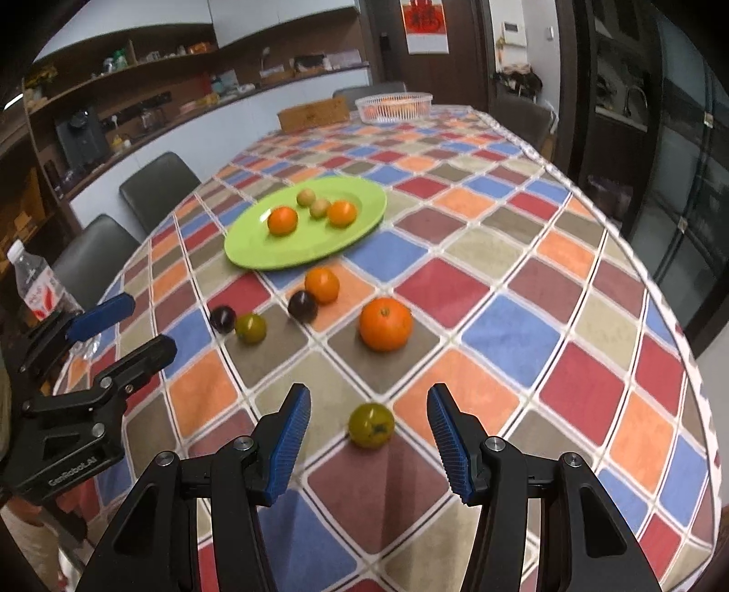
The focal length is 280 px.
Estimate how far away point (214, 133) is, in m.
1.200
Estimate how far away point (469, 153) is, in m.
0.470
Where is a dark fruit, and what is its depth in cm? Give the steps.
Position in the image: (302, 305)
Edges: (290, 298), (317, 314)
Span in the image = sqrt((317 - 290)^2 + (314 - 298)^2) = 31 px
Physical span ≈ 2.6 cm
Distance = focal length * physical span / span in the image = 280 * 2.6 / 31 = 23.5 cm
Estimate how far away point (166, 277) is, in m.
0.345
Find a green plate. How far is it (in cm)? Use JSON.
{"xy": [251, 247], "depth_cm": 32.1}
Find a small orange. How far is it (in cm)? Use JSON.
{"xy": [282, 222], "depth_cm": 31.7}
